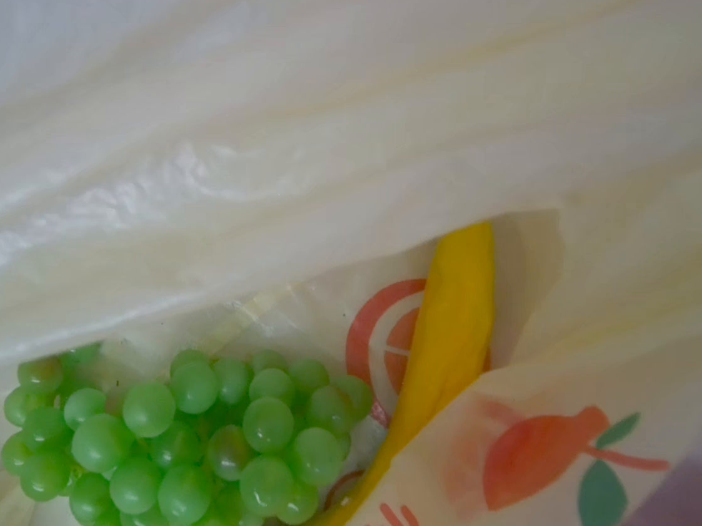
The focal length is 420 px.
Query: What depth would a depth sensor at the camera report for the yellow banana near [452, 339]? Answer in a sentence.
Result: The yellow banana near [452, 339] is at a depth of 17.6 cm.
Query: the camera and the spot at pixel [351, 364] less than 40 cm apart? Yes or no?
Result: Yes
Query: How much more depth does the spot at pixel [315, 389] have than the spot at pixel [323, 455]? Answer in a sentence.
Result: The front-to-back separation from the spot at pixel [323, 455] back to the spot at pixel [315, 389] is 2.2 cm.
